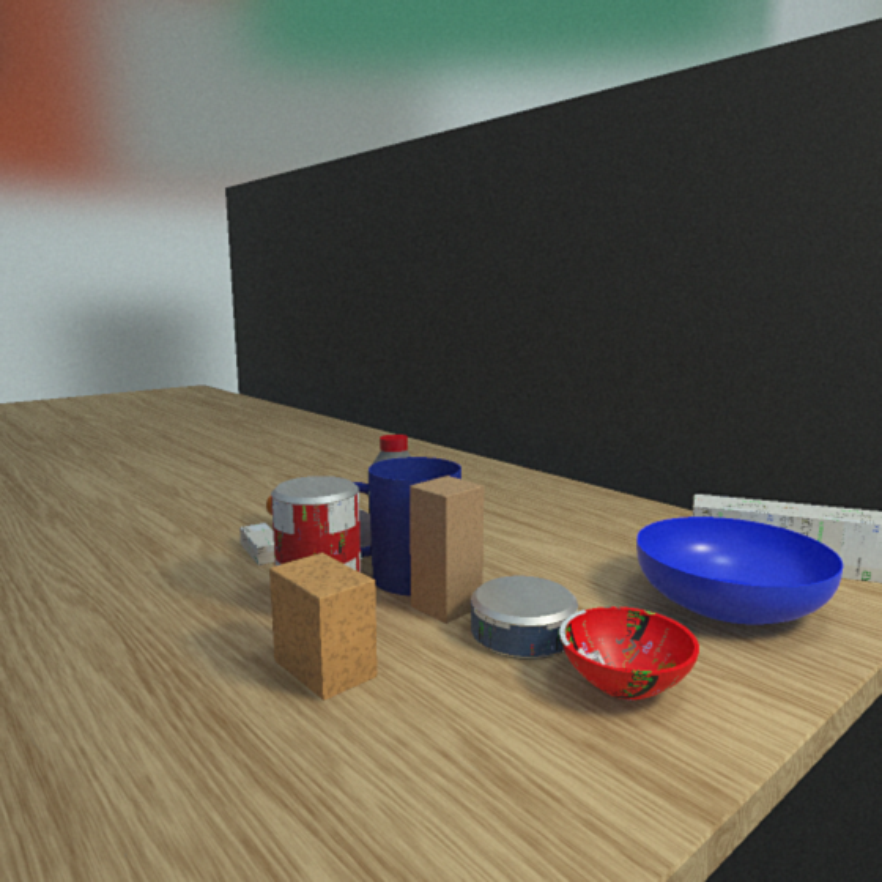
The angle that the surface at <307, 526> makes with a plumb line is 0 degrees.
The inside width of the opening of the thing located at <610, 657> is 3.4 inches.
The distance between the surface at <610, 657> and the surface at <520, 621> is 2.8 inches.
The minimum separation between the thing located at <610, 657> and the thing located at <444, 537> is 4.2 inches.
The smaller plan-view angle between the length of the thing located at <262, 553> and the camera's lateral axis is 60 degrees.
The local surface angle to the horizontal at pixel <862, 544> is 90 degrees.
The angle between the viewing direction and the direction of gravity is 78 degrees.
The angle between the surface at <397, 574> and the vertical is 1 degree.
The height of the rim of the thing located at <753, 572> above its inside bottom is 1.9 inches.
